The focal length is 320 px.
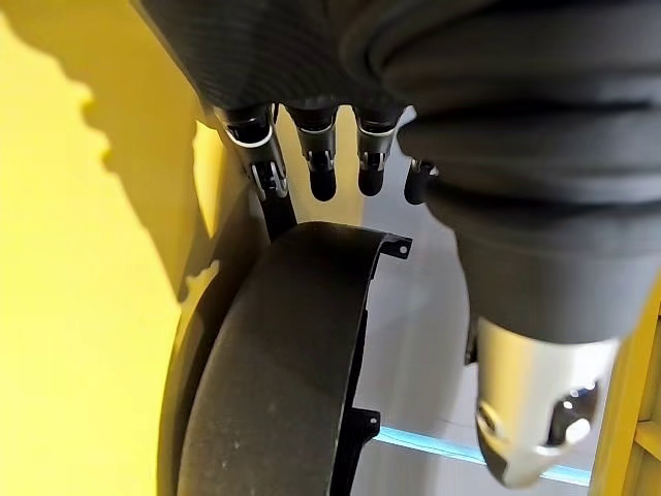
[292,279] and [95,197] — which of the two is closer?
[95,197]

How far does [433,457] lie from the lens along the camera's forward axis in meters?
0.716

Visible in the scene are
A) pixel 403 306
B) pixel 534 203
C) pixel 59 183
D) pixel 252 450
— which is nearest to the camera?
pixel 534 203

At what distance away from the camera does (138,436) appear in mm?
114

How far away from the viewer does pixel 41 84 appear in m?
0.064

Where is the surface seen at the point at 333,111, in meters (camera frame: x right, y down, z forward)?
(-0.002, -0.068, 0.142)

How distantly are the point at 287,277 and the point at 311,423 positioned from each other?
0.054 meters

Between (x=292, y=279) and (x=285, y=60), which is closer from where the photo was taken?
(x=285, y=60)

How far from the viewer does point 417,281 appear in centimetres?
66.9

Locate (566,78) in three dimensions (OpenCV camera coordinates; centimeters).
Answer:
(2.8, -2.3, 4.0)

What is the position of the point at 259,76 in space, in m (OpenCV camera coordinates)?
(-0.019, -0.046, 0.079)

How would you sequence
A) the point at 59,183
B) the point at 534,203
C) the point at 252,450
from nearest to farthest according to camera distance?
the point at 534,203
the point at 59,183
the point at 252,450

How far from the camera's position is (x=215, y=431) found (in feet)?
0.388

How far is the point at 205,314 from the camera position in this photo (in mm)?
136

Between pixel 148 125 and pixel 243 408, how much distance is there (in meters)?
0.097

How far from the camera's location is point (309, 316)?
124 mm

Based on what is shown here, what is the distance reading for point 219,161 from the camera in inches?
4.89

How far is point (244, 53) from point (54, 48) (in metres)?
0.037

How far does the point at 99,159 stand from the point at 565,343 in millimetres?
109

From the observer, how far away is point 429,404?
0.696 meters

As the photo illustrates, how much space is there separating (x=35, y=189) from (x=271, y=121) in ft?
0.245

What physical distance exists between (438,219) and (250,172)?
0.094 metres
